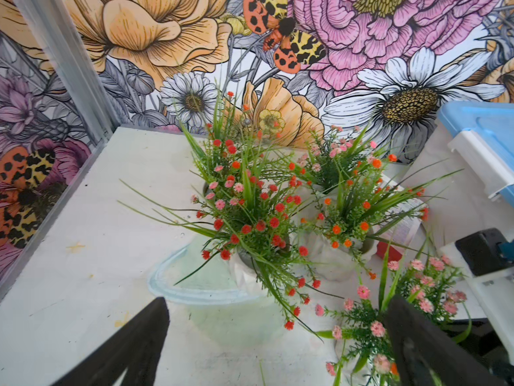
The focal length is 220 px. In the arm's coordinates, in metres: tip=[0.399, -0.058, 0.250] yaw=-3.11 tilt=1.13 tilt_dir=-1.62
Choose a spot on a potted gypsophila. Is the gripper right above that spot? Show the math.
Potted gypsophila: pixel (424, 282)
Spot straight below the gripper: (251, 347)
Offset right in the picture ≈ 0.156 m
Offset up in the picture ≈ 0.041 m
Picture right, in the arm's axes = (cos(yaw), sin(yaw)) = (cos(-3.11), sin(-3.11)) = (-1.000, -0.032)
Picture up, in the arm's axes = (-sin(yaw), cos(yaw)) = (0.032, -1.000)
Move = offset right × picture right + offset up × picture up = 0.156 × (-1.000, -0.032) + 0.041 × (0.032, -1.000) = (-0.155, -0.046) m
Goal = tip + move = (0.399, -0.058) + (-0.155, -0.046) = (0.244, -0.104) m
Distance to move = √((-0.155)² + (-0.046)²) = 0.162 m
Lined up (within 0.02 m)? 0.162 ≥ 0.02, so no
